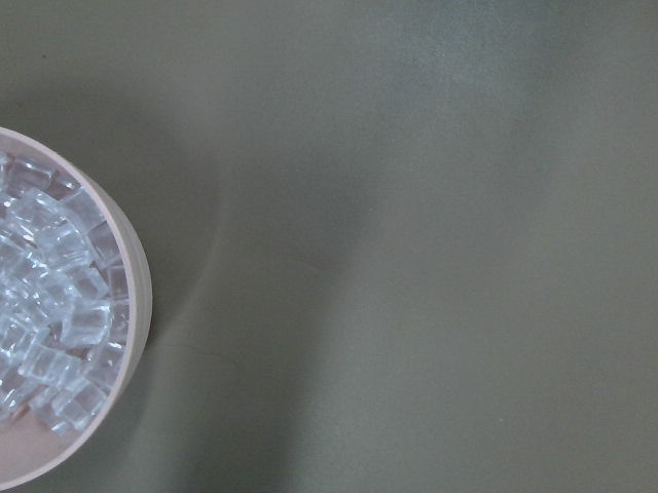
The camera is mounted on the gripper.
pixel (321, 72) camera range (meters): 0.337
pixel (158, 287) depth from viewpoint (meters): 0.343
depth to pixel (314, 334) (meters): 0.338
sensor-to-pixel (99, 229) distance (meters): 0.267
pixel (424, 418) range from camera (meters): 0.334
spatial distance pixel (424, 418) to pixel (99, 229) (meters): 0.245
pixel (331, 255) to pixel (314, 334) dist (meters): 0.058
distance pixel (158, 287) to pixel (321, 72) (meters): 0.193
